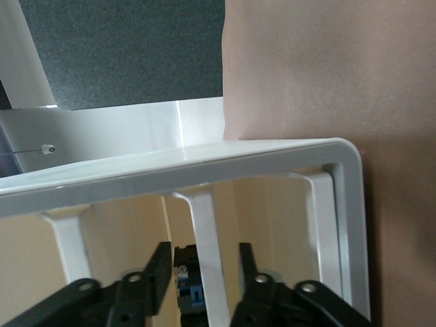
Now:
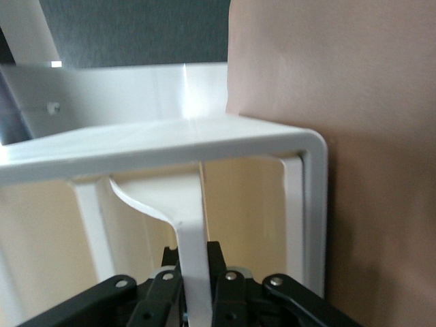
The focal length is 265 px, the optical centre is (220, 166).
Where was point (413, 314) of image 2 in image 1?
out of view
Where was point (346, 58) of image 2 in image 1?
[373, 52]
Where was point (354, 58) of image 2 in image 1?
[385, 49]
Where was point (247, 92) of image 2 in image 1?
[247, 115]
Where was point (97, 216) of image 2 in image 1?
[80, 261]
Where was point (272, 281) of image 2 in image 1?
on the gripper
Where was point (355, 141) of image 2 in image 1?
[398, 146]
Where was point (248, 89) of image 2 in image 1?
[247, 112]
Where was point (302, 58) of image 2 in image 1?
[311, 66]
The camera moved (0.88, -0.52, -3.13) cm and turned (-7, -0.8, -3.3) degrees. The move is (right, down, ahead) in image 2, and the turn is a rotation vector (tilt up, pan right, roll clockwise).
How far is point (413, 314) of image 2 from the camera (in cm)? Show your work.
Match in image 1: out of view, so can't triangulate
Depth ≈ 12.2 cm
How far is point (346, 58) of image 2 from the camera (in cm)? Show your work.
Match in image 1: (373, 52)
Lens distortion: small
Without the rotation = (373, 52) rotated by (7, 0.8, 3.3) degrees = (395, 20)
Disparity in x = 395 − 346 = 49 px
Pixels from centre = 395 − 220 = 175 px
Depth = (focal length × move right − pixels from centre × move ahead) / disparity = (265 × 0.88 − 175 × (-3.13)) / 49 = (233.2 − (-547.75)) / 49 = 780.95 / 49 = 15.9 cm
